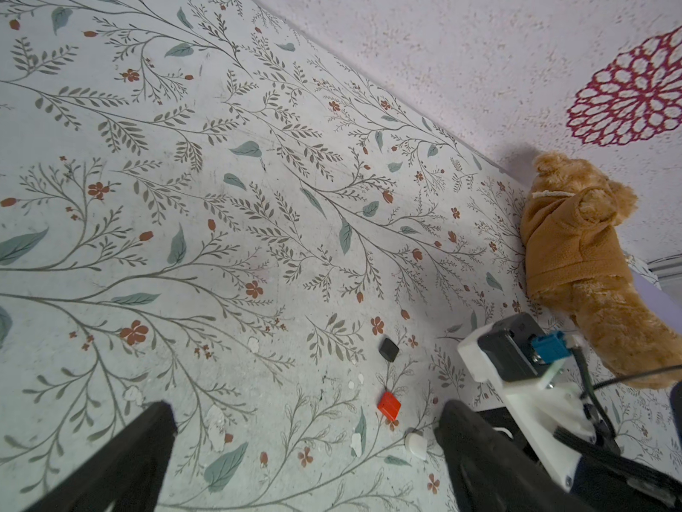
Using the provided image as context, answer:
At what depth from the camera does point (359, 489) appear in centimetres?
23.3

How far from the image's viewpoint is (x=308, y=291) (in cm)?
26.8

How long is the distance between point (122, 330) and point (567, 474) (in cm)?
29.6

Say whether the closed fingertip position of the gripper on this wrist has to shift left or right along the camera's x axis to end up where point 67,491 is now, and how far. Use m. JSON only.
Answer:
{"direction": "left", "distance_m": 0.051}

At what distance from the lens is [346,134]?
0.36m

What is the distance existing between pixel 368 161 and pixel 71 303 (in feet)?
1.04

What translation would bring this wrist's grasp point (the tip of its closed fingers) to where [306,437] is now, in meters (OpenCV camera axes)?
(-0.019, 0.084, 0.130)

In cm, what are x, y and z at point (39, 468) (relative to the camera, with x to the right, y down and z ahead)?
(-17.0, 11.3, 14.7)

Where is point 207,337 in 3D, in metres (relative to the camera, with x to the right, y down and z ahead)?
(-0.104, 0.059, 0.213)

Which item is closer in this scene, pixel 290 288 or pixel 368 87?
pixel 290 288

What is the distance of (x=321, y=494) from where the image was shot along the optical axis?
218 mm

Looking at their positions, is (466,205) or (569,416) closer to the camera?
(569,416)

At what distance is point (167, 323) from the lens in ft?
0.67

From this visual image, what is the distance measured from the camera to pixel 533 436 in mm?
178

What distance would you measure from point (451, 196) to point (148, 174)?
373mm

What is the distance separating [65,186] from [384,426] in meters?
0.32

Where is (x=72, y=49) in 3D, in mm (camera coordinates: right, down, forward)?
(-238, -172, 230)

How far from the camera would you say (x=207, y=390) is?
20.1cm

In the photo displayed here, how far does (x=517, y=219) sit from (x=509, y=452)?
0.50m

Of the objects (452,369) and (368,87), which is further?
(368,87)

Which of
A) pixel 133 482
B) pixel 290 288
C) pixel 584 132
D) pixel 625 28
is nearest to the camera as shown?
pixel 133 482

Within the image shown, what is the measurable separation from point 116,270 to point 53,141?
11.0 centimetres

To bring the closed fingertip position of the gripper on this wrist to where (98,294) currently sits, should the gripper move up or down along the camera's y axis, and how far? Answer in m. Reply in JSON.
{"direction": "up", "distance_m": 0.024}

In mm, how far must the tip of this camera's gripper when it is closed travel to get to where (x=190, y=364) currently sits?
149

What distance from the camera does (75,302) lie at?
0.589 ft

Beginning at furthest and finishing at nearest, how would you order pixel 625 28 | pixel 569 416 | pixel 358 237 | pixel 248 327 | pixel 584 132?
pixel 584 132 > pixel 625 28 > pixel 358 237 > pixel 248 327 > pixel 569 416

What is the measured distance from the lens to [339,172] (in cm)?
33.5
